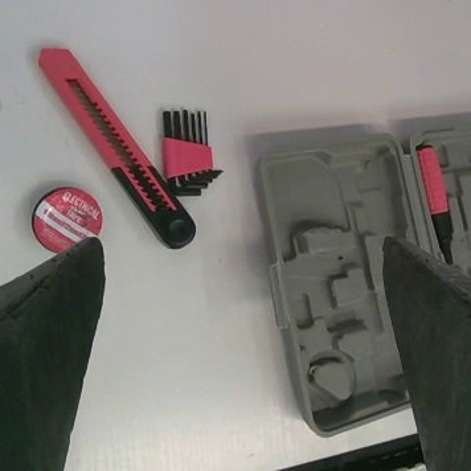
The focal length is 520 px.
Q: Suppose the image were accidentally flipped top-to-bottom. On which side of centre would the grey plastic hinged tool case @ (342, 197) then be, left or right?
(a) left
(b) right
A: b
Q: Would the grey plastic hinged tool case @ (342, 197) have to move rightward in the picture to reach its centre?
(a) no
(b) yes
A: a
